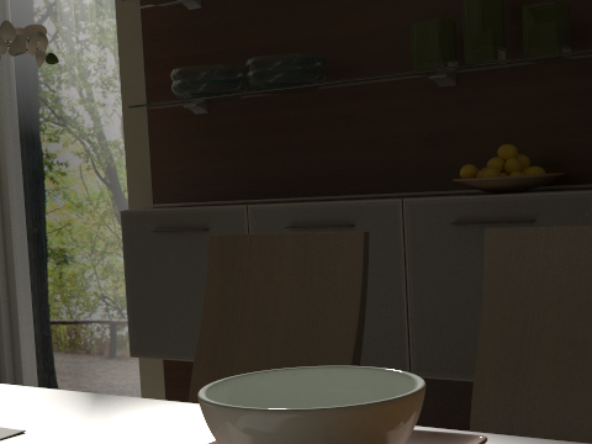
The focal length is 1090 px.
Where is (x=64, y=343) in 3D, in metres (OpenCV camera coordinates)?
(-1.09, 0.57, 5.12)

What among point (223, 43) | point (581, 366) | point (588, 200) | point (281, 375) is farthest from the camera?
point (223, 43)

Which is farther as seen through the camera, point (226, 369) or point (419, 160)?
point (419, 160)

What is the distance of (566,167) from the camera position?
11.5ft

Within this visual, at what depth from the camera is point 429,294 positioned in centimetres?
341

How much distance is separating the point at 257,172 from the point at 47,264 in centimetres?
146

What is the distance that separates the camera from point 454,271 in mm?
3358

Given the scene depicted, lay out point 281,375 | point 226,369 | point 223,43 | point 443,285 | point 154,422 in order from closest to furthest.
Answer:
point 281,375 < point 154,422 < point 226,369 < point 443,285 < point 223,43

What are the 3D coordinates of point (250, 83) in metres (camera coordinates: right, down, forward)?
(-0.16, -0.48, 3.85)

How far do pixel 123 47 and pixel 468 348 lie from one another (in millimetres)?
2102

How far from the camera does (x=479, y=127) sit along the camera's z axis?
366 cm

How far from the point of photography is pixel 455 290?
3.36 meters

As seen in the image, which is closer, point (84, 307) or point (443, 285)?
point (443, 285)

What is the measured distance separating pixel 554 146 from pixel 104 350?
7.83ft

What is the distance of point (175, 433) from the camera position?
1.43 metres

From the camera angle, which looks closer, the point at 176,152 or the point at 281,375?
the point at 281,375

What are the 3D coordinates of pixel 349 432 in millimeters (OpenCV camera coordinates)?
(50, 196, 1014)

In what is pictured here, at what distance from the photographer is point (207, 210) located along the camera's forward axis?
3.91 m

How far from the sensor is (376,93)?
388cm

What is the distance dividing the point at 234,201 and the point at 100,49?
1.10 meters

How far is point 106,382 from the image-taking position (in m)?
4.98

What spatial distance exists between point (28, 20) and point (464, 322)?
279cm

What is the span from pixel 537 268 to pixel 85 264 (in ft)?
11.6
